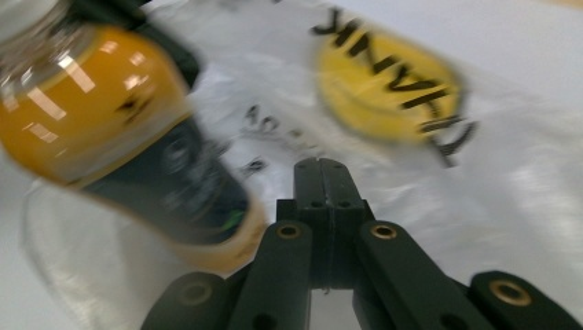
Question: For point (x=404, y=238) and the bag @ (x=481, y=206), whose distance to the camera is larger?
(A) point (x=404, y=238) (B) the bag @ (x=481, y=206)
Answer: B

Question: Quick one: depth of point (x=338, y=172)?
(A) 100 millimetres (B) 145 millimetres
Answer: A

Question: Would you say point (x=491, y=35) or point (x=120, y=88) is farther from the camera?
(A) point (x=120, y=88) (B) point (x=491, y=35)
Answer: B

Question: How far are point (x=154, y=189) and the bag @ (x=481, y=206) from each other?
(A) 178 millimetres (B) 330 millimetres (C) 610 millimetres (D) 1130 millimetres
Answer: A

Question: depth of point (x=154, y=189)
(A) 113 millimetres (B) 70 millimetres
Answer: A

Question: depth from camera for point (x=25, y=95)
(A) 80 millimetres (B) 48 millimetres (C) 29 millimetres (D) 18 millimetres
Answer: A

